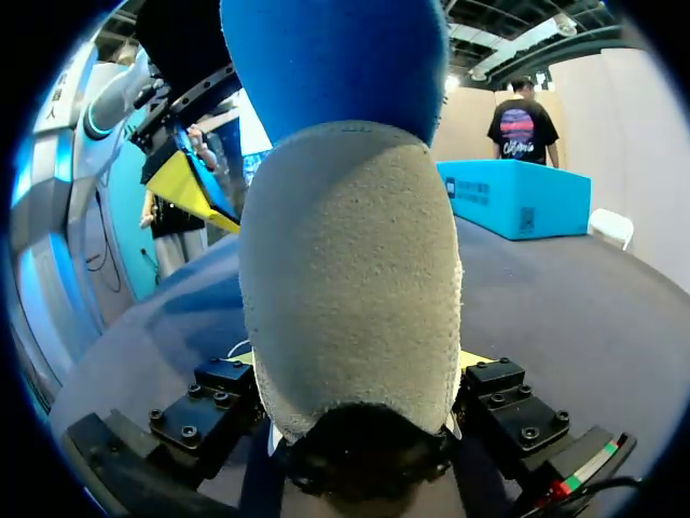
Q1. I'm wondering how far the spot at 473,360 is from the shoe at 350,271. I need it in cm.
A1. approx. 7.3 cm

Q2. Does the shoe at 350,271 fall at a range of less than 3.9 cm from the camera?
A2. no

Q3. The spot at 533,242 is how far from the spot at 256,353 (cm)?
A3. approx. 43.3 cm

Q4. Guess how far the spot at 485,123 is from the lens. I need it in cm.
A4. approx. 178.8 cm

Q5. Measure the spot at 485,123 to the spot at 225,269, straight line. I need it in cm.
A5. approx. 260.8 cm

Q6. farther from camera: the spot at 312,330 or the spot at 533,242?
A6. the spot at 533,242

Q7. How far away does the spot at 473,360 sit from the point where this was shot (cm)?
A7. approx. 8.4 cm

